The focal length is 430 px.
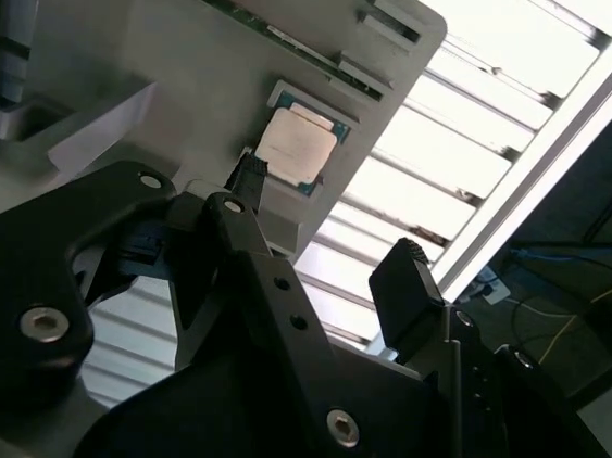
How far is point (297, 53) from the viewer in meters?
0.248

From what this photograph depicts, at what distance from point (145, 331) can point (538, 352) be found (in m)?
1.516

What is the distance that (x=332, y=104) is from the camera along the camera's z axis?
0.884 feet

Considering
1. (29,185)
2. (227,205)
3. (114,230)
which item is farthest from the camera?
(29,185)

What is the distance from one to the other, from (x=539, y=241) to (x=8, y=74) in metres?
1.331

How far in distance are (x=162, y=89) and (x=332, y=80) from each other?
0.359 feet

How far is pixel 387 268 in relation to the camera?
0.154 metres

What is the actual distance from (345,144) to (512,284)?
1248 mm

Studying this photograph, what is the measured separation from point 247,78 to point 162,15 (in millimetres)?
60

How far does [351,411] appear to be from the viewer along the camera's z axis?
0.219 ft

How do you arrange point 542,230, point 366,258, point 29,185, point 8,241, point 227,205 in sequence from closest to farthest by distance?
point 8,241 < point 227,205 < point 29,185 < point 366,258 < point 542,230

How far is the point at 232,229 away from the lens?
0.103 meters

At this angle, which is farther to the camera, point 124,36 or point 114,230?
point 124,36

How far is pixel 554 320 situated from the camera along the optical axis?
1.421 meters

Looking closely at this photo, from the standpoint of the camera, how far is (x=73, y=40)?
260 millimetres

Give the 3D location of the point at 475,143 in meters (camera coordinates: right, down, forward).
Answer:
(0.114, -0.057, 0.292)

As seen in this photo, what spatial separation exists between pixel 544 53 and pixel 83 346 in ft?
0.969

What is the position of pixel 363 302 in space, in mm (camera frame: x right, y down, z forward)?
(49, 63, 366)

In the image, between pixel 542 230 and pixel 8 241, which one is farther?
pixel 542 230

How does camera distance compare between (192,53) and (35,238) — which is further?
(192,53)

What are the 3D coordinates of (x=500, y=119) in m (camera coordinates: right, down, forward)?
(0.127, -0.071, 0.284)

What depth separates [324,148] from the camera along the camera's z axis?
27.3cm

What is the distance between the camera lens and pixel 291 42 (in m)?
0.243
